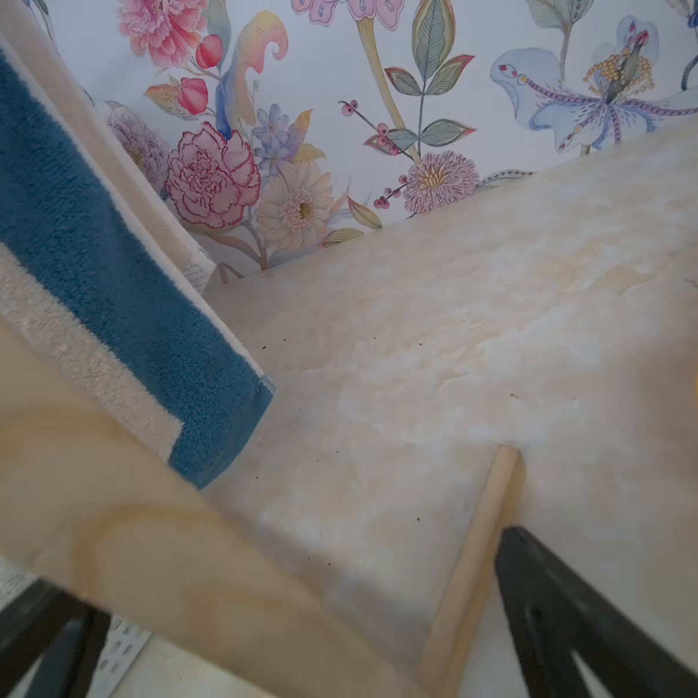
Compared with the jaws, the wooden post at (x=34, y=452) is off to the left.
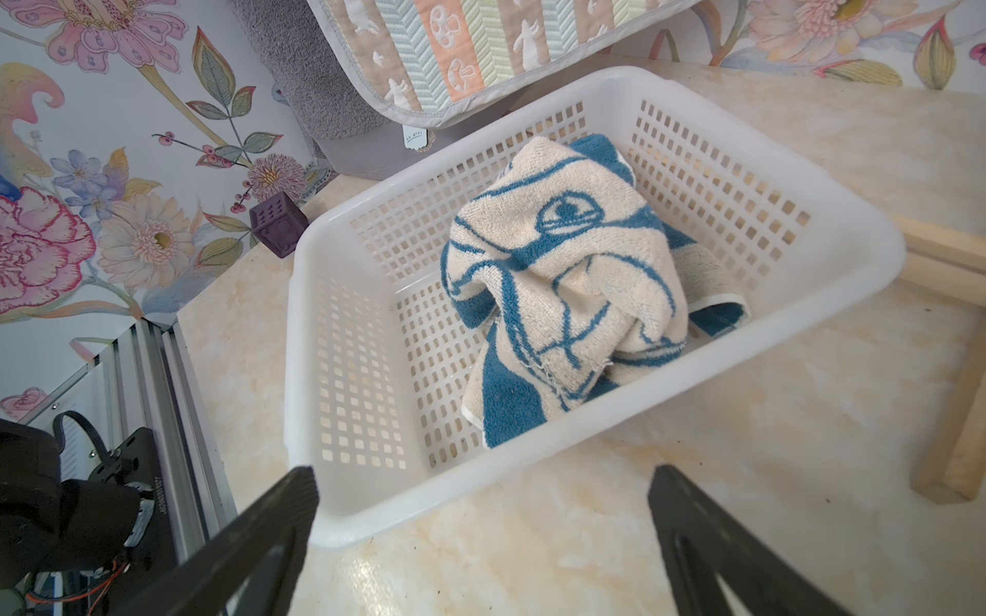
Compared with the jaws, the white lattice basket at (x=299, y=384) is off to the left.
